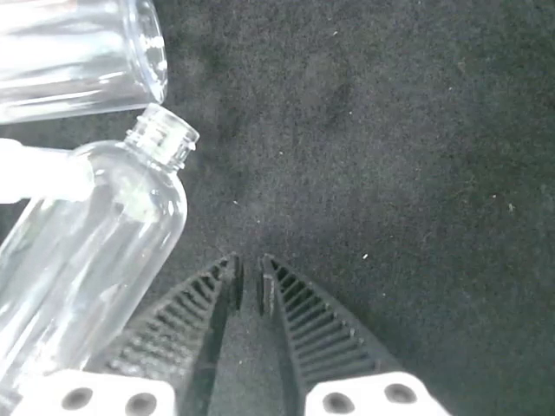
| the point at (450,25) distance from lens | 5 inches |
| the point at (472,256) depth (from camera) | 5 inches |
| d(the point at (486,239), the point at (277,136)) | 3 inches |
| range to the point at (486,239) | 5 inches |
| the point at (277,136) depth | 6 inches |
